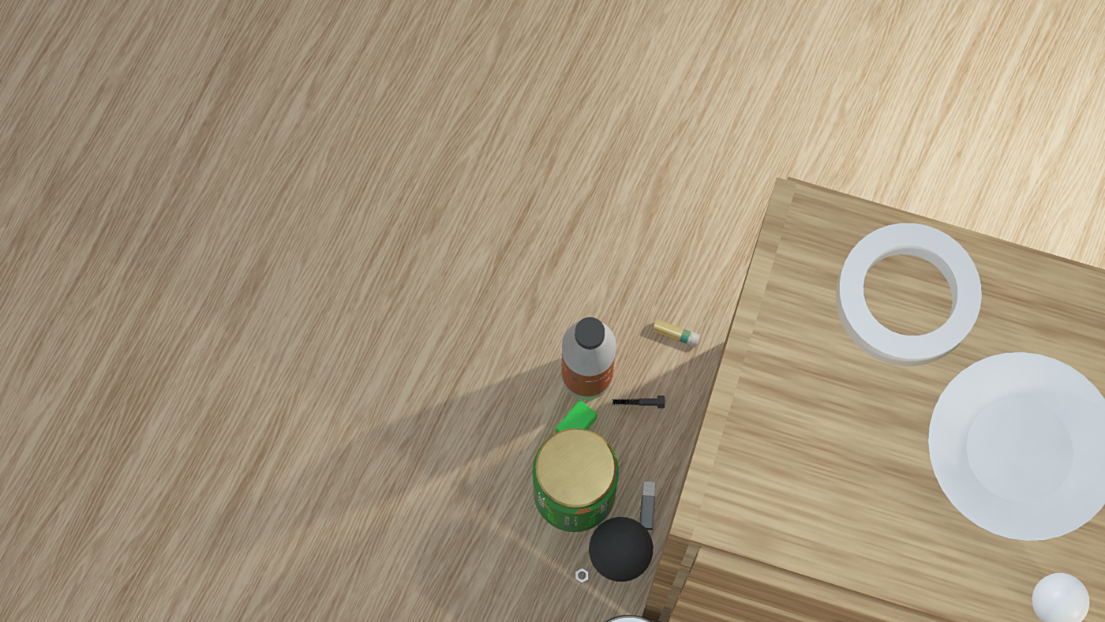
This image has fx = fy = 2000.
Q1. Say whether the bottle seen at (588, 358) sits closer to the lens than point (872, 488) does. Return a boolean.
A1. False

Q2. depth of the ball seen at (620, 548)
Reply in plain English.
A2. Looks like 2.03 m.

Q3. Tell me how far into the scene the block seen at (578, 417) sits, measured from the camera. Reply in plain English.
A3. It's 2.11 m away.

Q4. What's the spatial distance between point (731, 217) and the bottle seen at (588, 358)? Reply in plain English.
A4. Looks like 0.29 m.

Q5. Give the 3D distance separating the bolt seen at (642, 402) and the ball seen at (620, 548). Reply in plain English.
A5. It comes to 0.18 m.

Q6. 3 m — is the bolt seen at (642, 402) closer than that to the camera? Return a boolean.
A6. True

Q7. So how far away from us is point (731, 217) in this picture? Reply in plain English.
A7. Close to 2.19 m.

